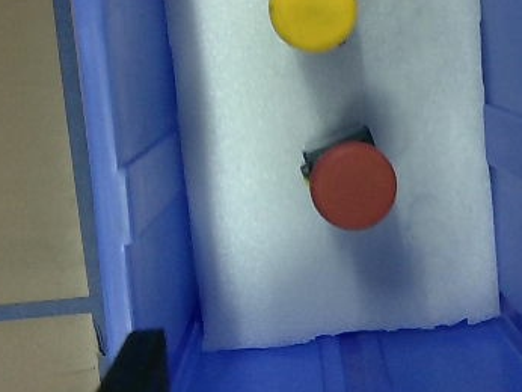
Operator: How far from the tips of my gripper is the yellow button at x=311, y=0? I need it in cm. Digits only.
Robot: 17.4
Operator: Forward distance along the gripper's axis, fingertips to the red button at x=352, y=178? I need it in cm. Digits only.
Robot: 15.0
